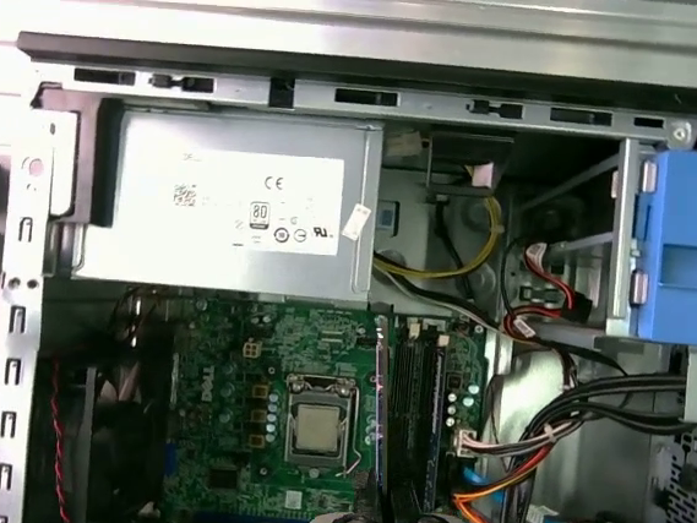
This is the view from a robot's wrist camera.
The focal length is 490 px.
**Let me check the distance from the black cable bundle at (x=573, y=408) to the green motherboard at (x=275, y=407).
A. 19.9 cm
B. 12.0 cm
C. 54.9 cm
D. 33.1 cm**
A

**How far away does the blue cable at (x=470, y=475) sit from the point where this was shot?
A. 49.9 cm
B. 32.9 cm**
B

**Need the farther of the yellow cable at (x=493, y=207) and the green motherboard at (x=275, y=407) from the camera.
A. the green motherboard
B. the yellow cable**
A

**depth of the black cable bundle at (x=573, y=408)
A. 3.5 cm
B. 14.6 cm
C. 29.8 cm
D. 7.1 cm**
C

